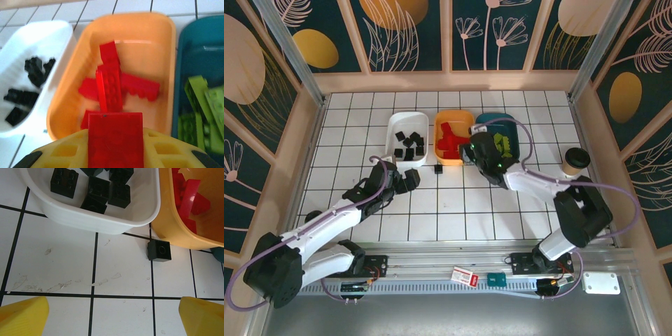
What is the current distance between the fingertips and the red lego @ <115, 129>? Roughly is fine.
0.03 metres

